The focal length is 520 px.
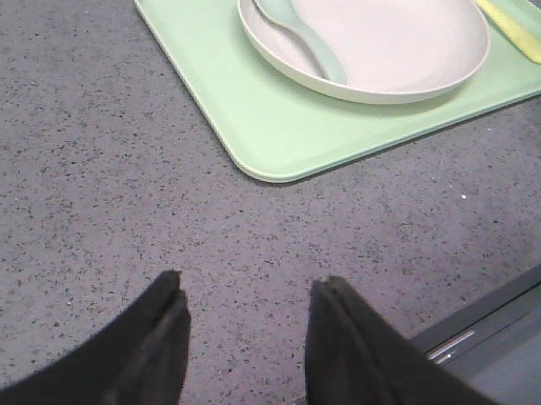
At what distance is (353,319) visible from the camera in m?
0.098

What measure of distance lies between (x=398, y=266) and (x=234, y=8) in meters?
0.293

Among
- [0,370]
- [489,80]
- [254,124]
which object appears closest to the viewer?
[0,370]

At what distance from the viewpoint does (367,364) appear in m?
0.088

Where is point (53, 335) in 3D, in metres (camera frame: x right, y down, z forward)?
(-0.118, 0.072, 0.284)

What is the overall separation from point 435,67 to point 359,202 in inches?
7.01

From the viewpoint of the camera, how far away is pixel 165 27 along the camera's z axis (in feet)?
1.499

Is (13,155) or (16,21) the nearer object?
(13,155)

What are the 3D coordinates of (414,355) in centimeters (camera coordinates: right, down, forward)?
(2.3, 2.4, 8.3)

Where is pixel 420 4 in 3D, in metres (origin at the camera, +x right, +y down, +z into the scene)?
(0.150, -0.199, 0.524)

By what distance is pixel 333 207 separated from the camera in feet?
1.184

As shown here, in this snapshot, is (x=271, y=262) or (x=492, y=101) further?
(x=492, y=101)

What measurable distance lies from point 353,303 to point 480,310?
0.877ft

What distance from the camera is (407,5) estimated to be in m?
0.524

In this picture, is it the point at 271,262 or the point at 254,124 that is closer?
the point at 271,262

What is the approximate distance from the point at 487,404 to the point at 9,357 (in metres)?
0.269

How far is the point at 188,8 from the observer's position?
0.479 metres

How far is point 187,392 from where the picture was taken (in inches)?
10.81

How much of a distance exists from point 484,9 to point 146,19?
1.118ft

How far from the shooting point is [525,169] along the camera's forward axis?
1.334 feet

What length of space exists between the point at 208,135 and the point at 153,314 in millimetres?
305

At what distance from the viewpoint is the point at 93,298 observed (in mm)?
300

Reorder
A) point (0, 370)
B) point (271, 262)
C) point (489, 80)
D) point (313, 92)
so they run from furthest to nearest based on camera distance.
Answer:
1. point (489, 80)
2. point (313, 92)
3. point (271, 262)
4. point (0, 370)
